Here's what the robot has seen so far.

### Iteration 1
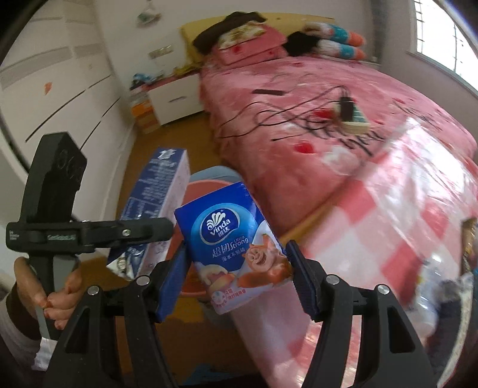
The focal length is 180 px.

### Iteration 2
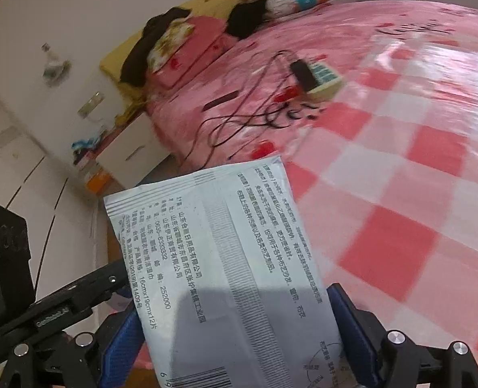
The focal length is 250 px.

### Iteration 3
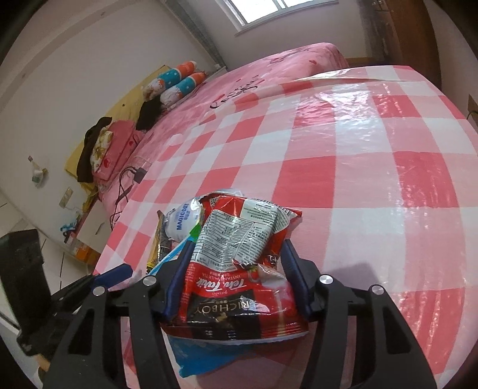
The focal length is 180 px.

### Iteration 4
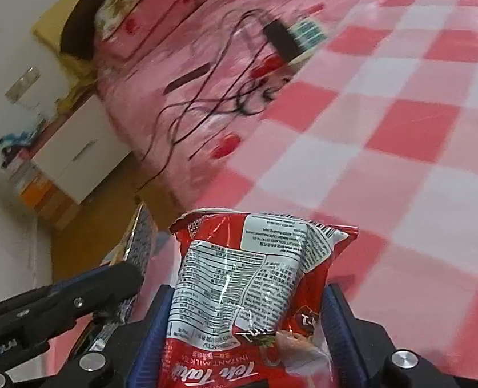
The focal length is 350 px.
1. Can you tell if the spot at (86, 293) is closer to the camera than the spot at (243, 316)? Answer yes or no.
No.
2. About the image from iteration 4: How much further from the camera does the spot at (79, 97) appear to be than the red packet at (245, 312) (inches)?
63.8 inches.
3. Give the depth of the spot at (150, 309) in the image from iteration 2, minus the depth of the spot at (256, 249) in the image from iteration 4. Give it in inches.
-1.2 inches.
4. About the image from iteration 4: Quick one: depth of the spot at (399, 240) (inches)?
6.6 inches.
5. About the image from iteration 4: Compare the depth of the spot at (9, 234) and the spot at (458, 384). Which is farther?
The spot at (9, 234).
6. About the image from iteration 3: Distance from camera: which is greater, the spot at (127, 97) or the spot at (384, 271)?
The spot at (127, 97).
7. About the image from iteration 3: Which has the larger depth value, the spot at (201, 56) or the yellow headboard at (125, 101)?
The spot at (201, 56).
